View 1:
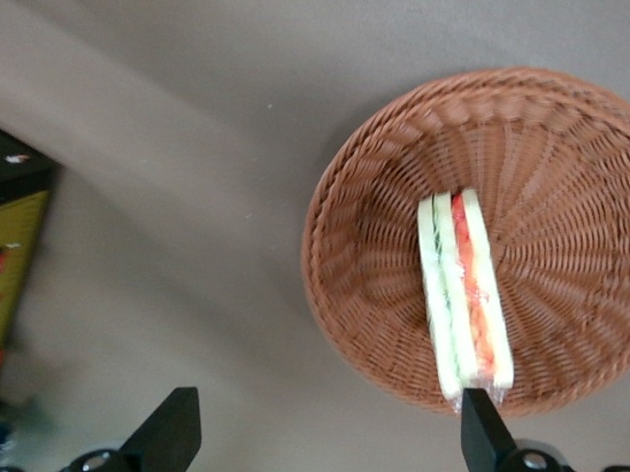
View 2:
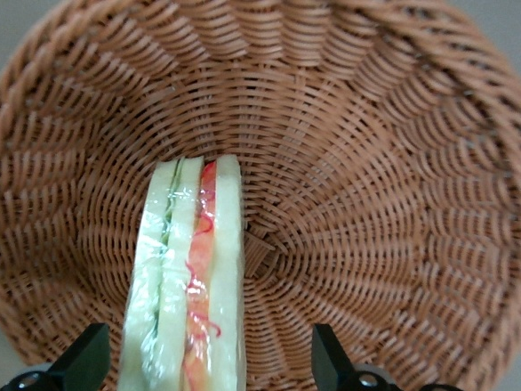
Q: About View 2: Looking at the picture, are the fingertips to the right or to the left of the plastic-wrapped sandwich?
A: Right
